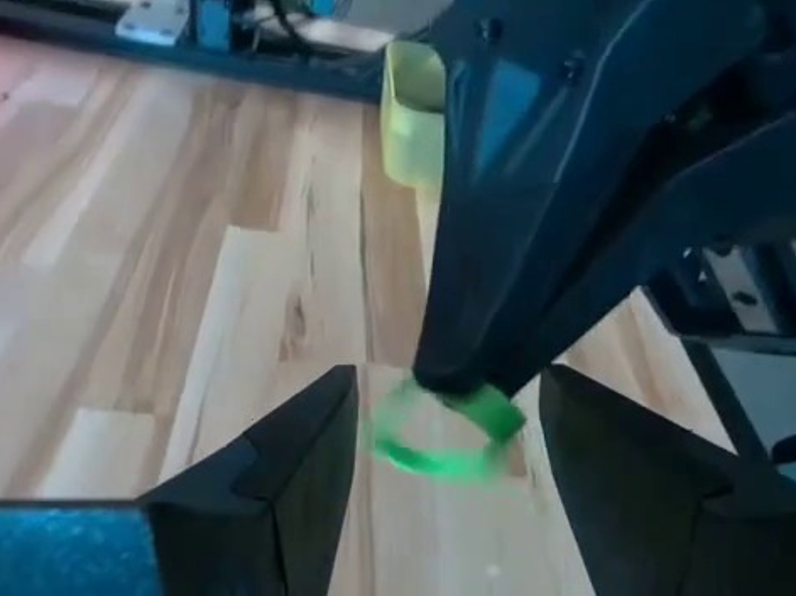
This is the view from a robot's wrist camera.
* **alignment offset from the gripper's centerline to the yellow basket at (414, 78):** left by 4 millimetres; up by 72 millimetres
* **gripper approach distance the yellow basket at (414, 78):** 416 millimetres
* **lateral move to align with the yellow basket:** left by 4 millimetres
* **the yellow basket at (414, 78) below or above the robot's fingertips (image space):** above
